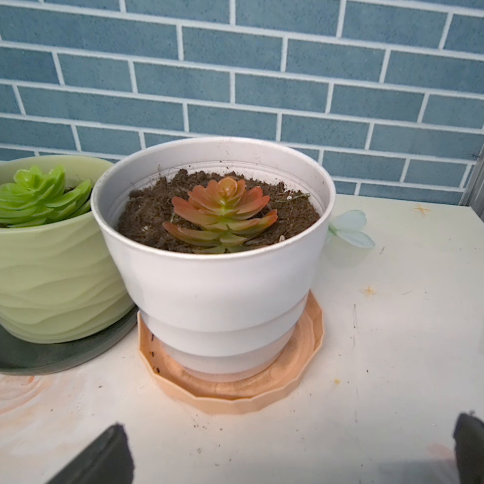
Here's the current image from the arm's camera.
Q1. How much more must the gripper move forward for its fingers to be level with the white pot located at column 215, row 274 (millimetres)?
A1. 62 mm from the fingertips.

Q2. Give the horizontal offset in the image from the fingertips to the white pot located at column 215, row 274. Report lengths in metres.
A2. It comes to 0.031 m left.

